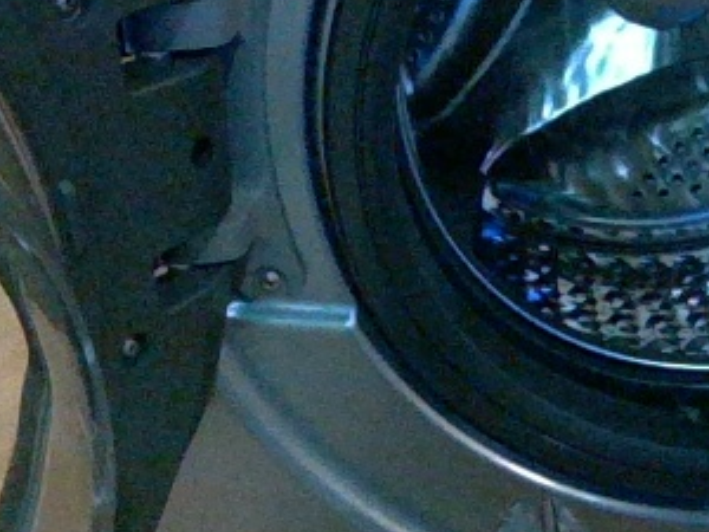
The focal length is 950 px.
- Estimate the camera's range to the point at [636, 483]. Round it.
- 43 centimeters
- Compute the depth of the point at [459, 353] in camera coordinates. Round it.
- 42 centimeters
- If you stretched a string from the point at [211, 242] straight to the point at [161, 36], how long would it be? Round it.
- 8 centimeters
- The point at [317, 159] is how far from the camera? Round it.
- 37 centimeters
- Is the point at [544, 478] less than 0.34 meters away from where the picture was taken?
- No
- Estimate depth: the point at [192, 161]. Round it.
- 33 centimeters
